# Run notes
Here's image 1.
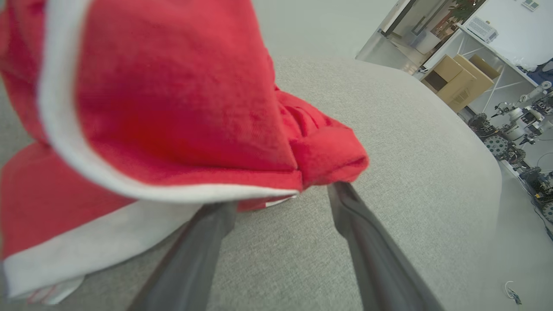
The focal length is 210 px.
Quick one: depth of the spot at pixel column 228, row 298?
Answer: Roughly 11.4 centimetres from the viewpoint.
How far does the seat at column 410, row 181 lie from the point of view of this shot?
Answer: Roughly 26.4 centimetres from the viewpoint.
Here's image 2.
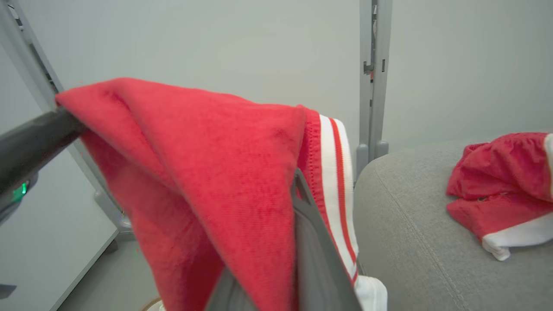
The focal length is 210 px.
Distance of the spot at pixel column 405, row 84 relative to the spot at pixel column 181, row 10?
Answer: About 67.5 centimetres apart.
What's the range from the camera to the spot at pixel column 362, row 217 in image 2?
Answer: 43.1 centimetres from the camera.
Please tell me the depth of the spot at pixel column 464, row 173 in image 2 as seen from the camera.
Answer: Roughly 26.8 centimetres from the viewpoint.
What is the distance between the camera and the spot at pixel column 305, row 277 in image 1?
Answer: About 13.8 centimetres.
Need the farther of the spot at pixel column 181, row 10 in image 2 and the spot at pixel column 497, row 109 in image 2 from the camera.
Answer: The spot at pixel column 497, row 109 in image 2 is more distant.
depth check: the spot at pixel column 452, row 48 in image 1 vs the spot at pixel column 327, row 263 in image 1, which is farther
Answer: The spot at pixel column 452, row 48 in image 1 is farther.
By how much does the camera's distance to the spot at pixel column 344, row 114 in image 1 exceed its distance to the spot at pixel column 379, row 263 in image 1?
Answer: Roughly 23.8 centimetres.
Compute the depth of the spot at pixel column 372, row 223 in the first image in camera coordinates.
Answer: I'd estimate 7.4 centimetres.
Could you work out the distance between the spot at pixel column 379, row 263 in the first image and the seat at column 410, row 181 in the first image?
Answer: Roughly 24.5 centimetres.
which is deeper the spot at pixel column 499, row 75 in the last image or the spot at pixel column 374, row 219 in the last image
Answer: The farther one is the spot at pixel column 499, row 75 in the last image.
